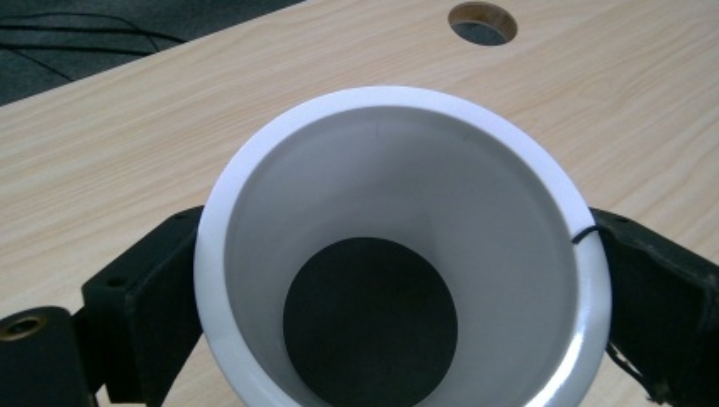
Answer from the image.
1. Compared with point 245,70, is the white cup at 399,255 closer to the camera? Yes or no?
Yes
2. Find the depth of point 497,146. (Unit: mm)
Roughly 94 millimeters.
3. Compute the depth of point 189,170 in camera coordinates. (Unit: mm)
Roughly 196 millimeters from the viewpoint.
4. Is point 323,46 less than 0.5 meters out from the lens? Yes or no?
Yes
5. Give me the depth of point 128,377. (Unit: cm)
It's about 6.2 centimeters away.
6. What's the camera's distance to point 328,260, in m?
It's roughly 0.143 meters from the lens.
